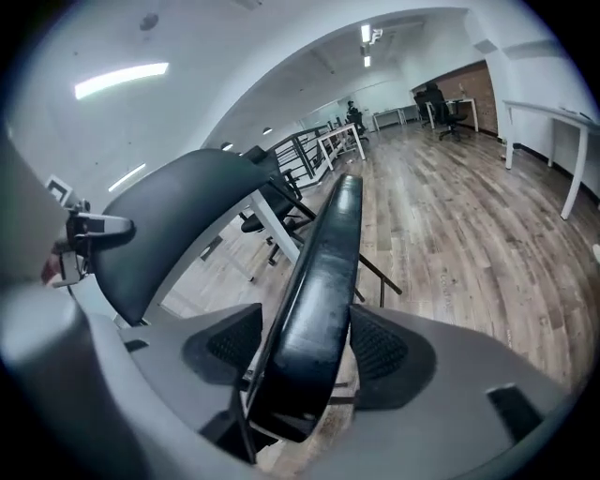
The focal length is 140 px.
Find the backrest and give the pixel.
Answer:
(179, 216)

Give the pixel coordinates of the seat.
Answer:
[323, 282]

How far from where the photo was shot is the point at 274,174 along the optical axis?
1.489m
